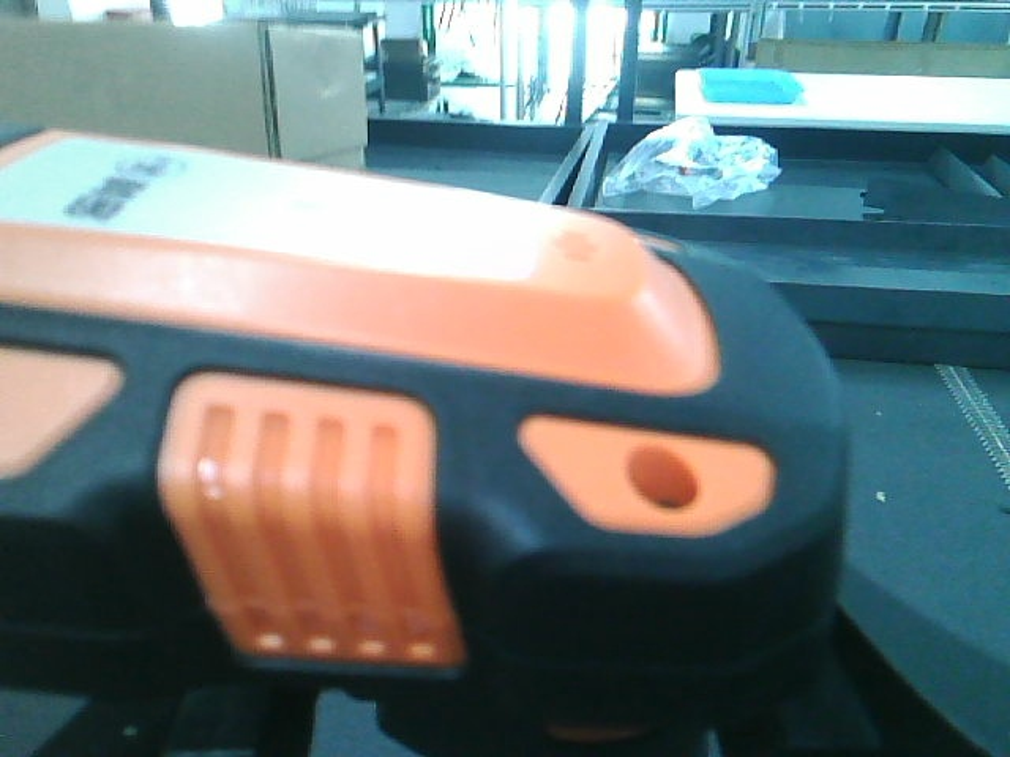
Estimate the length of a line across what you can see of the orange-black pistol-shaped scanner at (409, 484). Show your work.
Actual size ≈ 5.2 cm
Edges: (394, 689), (432, 188)
Size in the image = √((432 - 394)² + (689 - 188)²) = 502 px
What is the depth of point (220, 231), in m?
0.072
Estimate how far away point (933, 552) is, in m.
0.555
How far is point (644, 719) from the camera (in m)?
0.065
